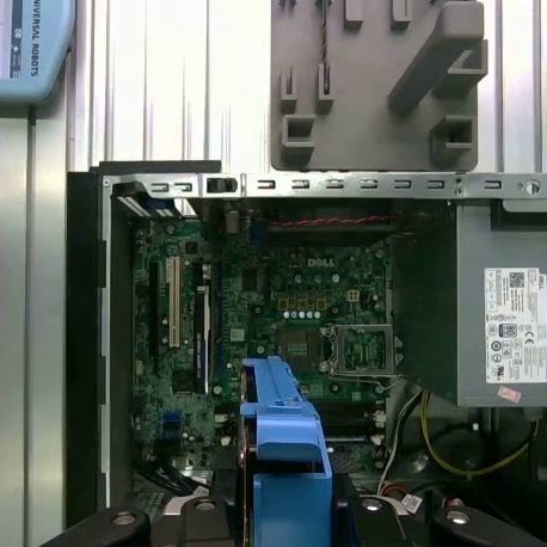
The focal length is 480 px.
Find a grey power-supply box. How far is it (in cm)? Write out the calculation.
Pixel: (509, 311)
Opposite edges: (486, 207), (486, 406)
Size in pixels = 406 - 207 = 199 px
True size ≈ 13.5 cm
Distance from the camera = focal length * true size / size in pixels = 480 * 13.5 / 199 = 32.6 cm
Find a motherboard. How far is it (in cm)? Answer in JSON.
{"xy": [264, 300], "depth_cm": 45.9}
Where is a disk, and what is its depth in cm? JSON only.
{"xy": [288, 454], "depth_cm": 12.9}
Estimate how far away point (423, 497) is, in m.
0.411
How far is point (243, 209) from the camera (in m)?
0.429
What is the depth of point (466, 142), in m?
0.444
